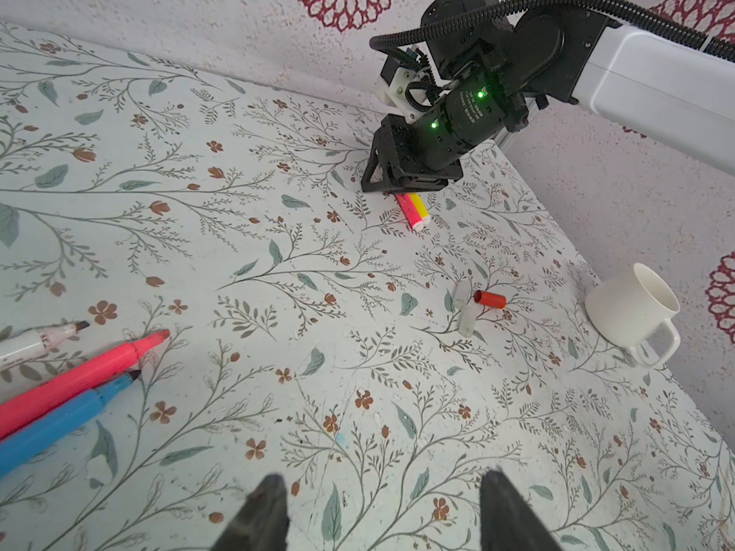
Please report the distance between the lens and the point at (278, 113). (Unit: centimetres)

52.0 centimetres.

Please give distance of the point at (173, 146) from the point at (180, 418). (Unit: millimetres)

260 millimetres.

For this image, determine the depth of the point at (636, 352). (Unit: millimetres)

545 millimetres.

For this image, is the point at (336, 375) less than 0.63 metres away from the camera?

Yes.

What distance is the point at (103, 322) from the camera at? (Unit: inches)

10.9 inches.

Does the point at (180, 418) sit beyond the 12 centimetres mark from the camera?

Yes.

